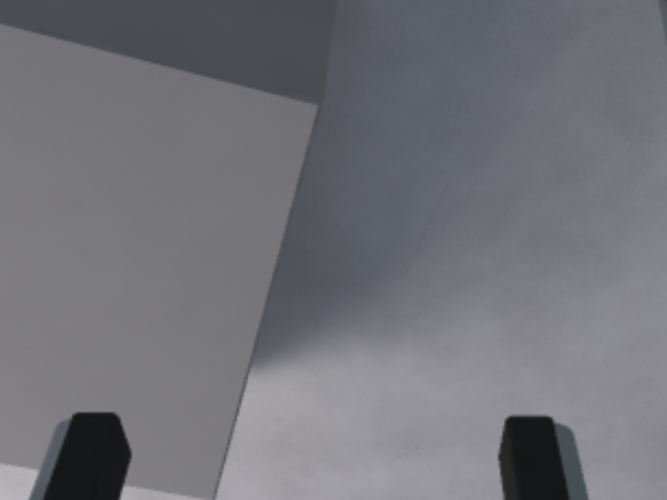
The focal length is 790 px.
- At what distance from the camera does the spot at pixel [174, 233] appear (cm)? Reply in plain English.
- In this image, the depth of the spot at pixel [174, 233] is roughly 17.3 cm.
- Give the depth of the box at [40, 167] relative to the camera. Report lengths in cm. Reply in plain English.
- The box at [40, 167] sits 16.3 cm from the camera.
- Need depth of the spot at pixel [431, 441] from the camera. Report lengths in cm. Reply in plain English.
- Seen from the camera, the spot at pixel [431, 441] lies at a depth of 29.8 cm.
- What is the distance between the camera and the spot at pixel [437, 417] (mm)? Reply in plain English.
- In camera coordinates, the spot at pixel [437, 417] has a depth of 289 mm.
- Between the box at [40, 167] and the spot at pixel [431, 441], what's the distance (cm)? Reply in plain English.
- The spot at pixel [431, 441] lies at a distance from the box at [40, 167] of about 18.9 cm.
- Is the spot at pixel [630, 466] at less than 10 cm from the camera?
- nope
